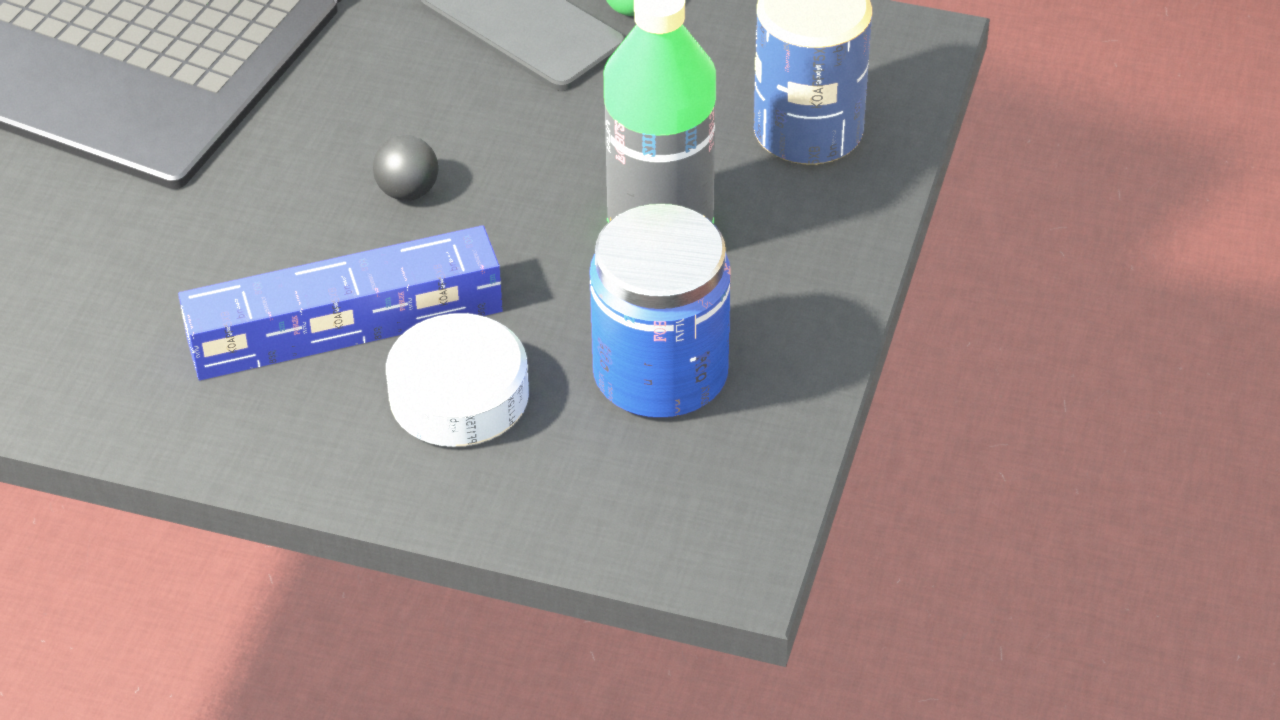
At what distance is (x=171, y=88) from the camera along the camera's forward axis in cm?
180.9

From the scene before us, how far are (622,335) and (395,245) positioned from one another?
18.0cm

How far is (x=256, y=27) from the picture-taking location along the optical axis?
6.071 ft

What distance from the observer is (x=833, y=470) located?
5.207ft

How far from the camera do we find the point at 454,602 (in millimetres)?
2713

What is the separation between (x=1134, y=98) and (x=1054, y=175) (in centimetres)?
17.6

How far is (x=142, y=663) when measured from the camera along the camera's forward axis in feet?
8.740

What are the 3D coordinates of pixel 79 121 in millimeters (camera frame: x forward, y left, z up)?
(1787, 377, 160)

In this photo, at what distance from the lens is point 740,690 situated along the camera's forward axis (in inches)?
103.74

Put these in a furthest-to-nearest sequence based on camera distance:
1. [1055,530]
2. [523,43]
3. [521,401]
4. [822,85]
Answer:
[1055,530]
[523,43]
[822,85]
[521,401]

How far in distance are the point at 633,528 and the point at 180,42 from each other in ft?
1.737

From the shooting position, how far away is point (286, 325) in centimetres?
162.9

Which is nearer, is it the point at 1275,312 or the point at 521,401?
the point at 521,401

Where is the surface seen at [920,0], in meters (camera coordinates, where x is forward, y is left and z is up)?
(3.360, -0.355, 0.455)

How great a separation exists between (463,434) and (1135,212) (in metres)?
1.667

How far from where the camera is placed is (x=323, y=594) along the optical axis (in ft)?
8.929

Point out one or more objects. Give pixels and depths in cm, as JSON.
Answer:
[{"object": "can", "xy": [457, 380], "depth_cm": 159.2}, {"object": "ball", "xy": [405, 167], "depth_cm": 171.8}]

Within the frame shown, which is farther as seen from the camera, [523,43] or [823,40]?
[523,43]
